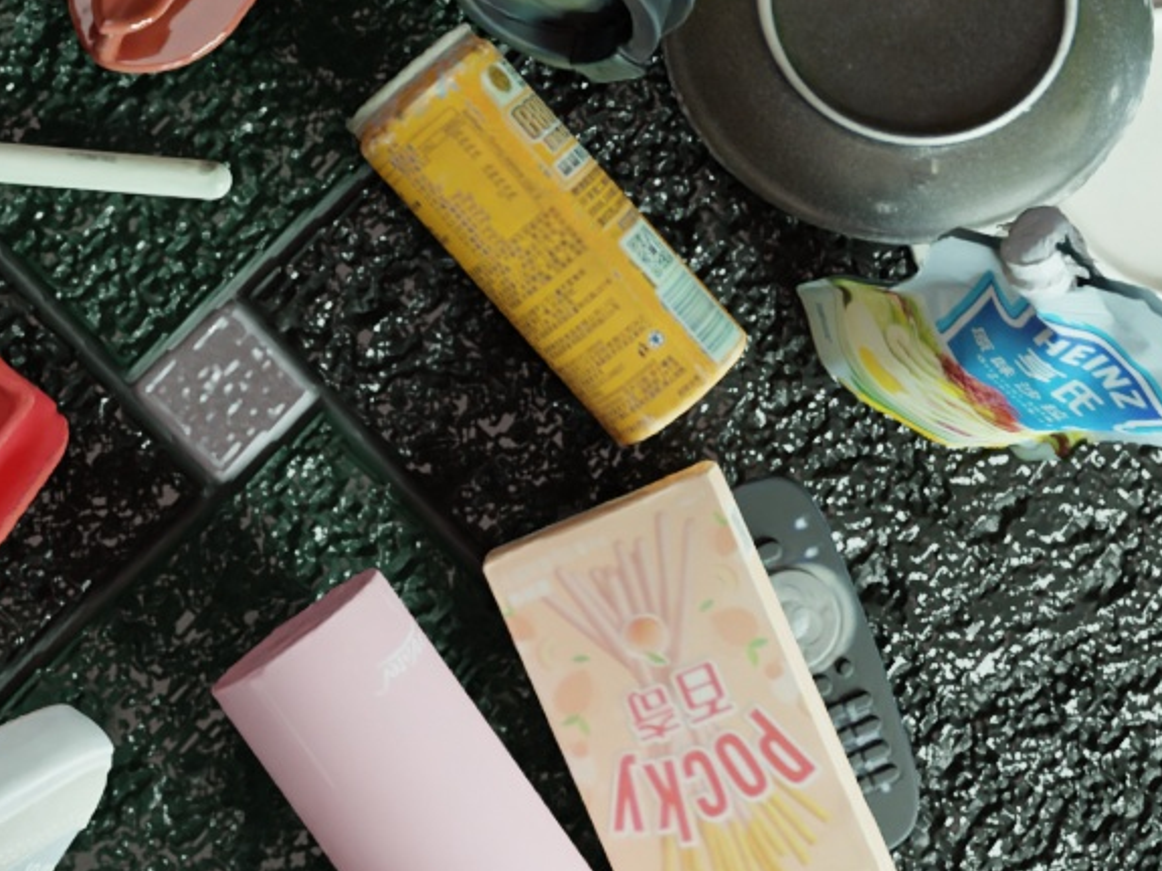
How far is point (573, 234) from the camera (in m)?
0.598
